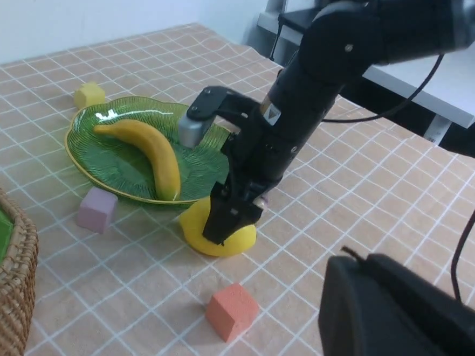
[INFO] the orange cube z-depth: 18.9 inches
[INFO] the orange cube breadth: 2.1 inches
